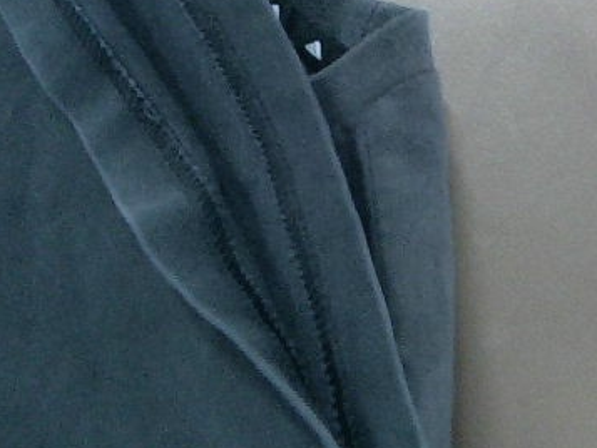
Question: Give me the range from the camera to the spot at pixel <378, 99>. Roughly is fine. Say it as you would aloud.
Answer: One hundred ninety-seven millimetres

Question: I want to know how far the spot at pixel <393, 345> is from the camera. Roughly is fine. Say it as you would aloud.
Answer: One hundred ninety millimetres

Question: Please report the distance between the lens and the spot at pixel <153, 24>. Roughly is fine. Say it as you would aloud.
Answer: Two hundred eight millimetres

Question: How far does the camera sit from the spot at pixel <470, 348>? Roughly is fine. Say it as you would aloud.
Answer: Two hundred eight millimetres

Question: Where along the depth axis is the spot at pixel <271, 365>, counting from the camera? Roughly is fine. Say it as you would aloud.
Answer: One hundred ninety-seven millimetres

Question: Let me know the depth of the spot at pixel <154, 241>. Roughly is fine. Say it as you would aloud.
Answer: Two hundred eight millimetres

